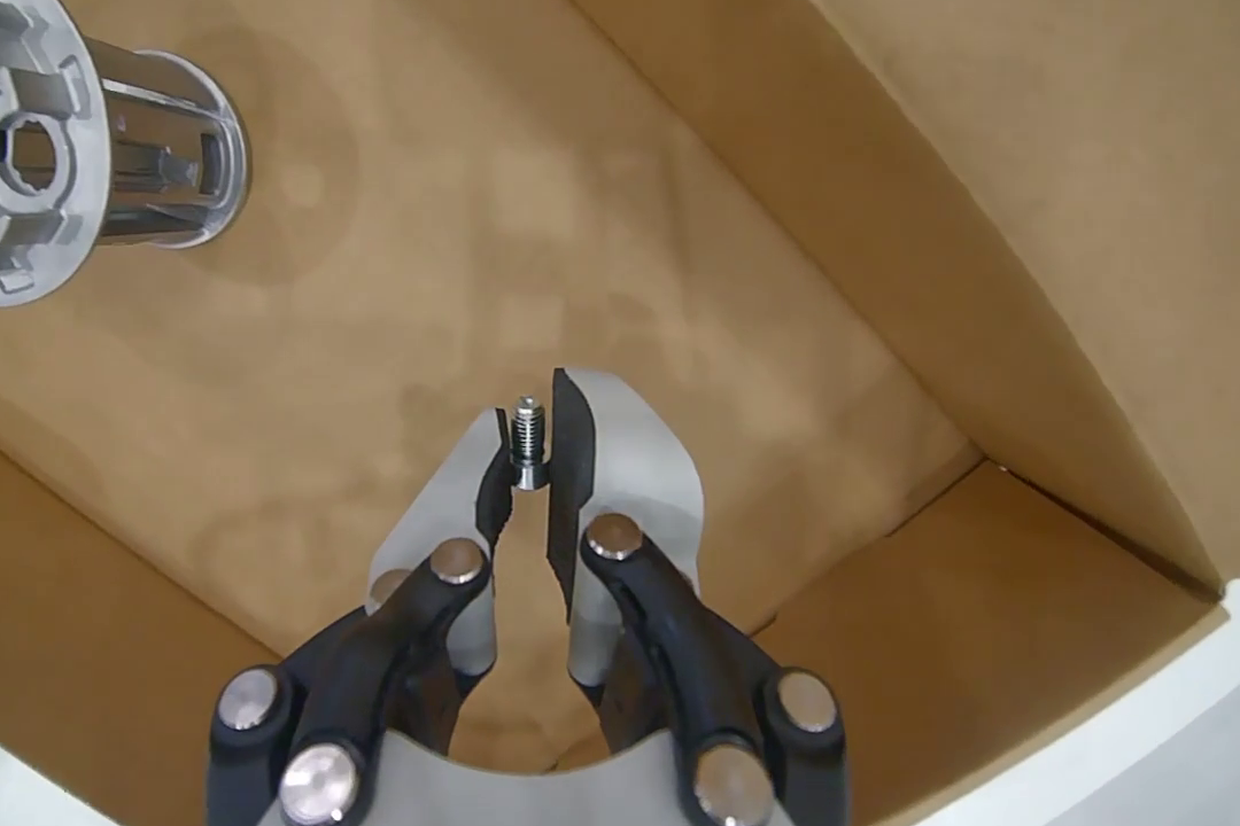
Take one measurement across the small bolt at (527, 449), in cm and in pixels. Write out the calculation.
Real span ≈ 2.0 cm
Edges: (525, 396), (529, 491)
Span in the image = sqrt((529 - 525)^2 + (491 - 396)^2) = 95 px
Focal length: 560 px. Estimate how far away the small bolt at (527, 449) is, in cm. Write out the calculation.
Depth = focal length * real span / span in the image = 560 * 2.0 / 95 = 11.8 cm
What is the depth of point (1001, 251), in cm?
6.7
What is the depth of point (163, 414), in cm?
15.6
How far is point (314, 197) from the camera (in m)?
0.134
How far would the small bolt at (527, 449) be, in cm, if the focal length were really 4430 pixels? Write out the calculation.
Depth = focal length * real span / span in the image = 4430 * 2.0 / 95 = 93.3 cm
